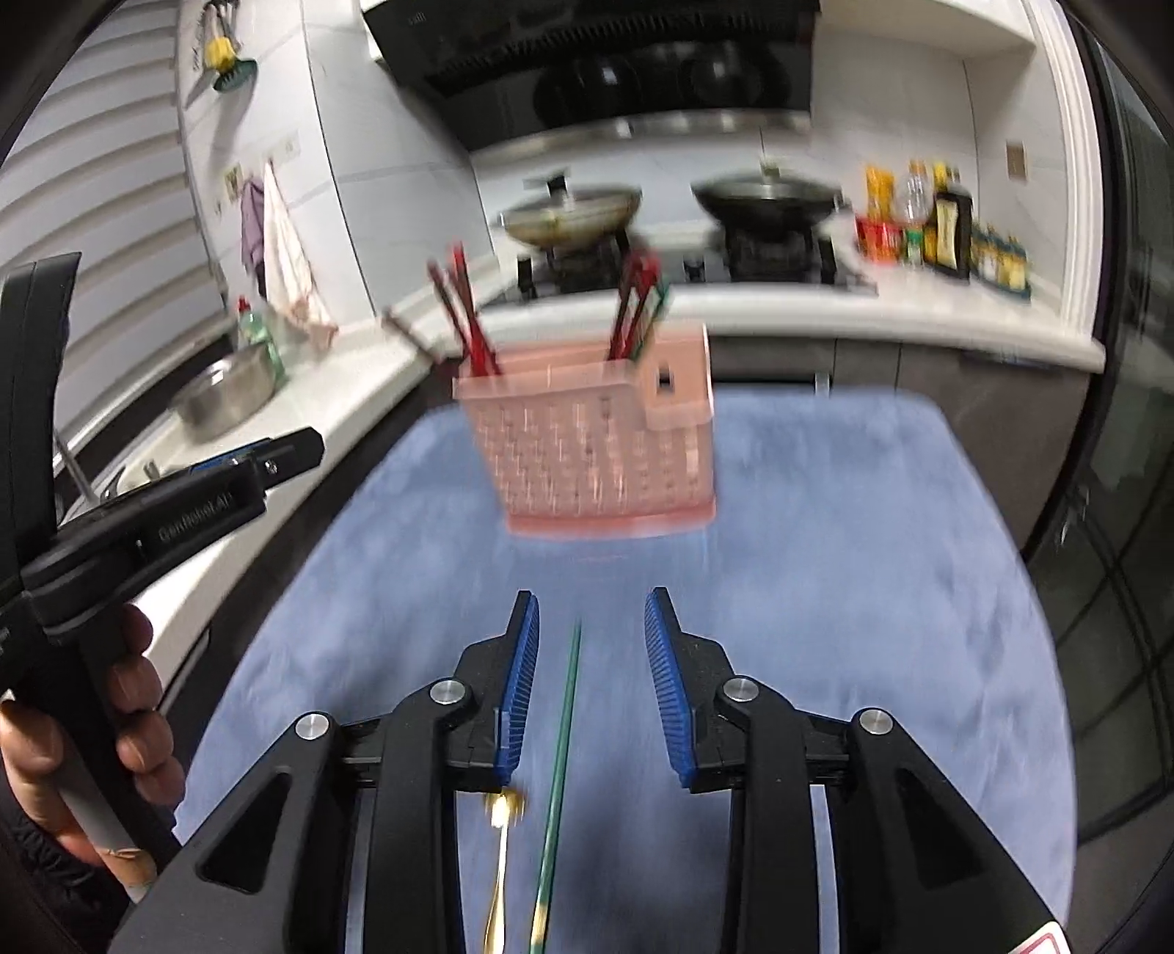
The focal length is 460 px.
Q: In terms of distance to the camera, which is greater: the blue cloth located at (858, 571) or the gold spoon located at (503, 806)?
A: The blue cloth
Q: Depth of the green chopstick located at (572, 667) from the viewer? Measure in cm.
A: 29.1 cm
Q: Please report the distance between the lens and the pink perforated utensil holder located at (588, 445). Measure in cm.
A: 32.7 cm
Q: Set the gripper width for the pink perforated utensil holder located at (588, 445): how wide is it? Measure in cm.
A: 17.7 cm
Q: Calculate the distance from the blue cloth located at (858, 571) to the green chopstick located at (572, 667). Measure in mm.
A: 222 mm
